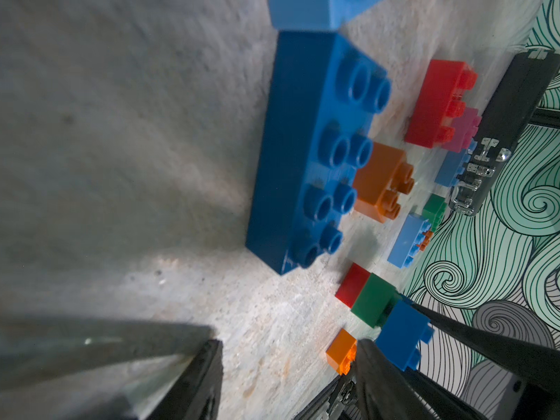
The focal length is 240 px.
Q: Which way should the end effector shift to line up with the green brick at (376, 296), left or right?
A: right
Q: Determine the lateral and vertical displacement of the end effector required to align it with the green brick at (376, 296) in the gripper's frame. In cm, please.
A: 6 right / 4 down
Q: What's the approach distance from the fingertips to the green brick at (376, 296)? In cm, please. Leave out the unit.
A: 7
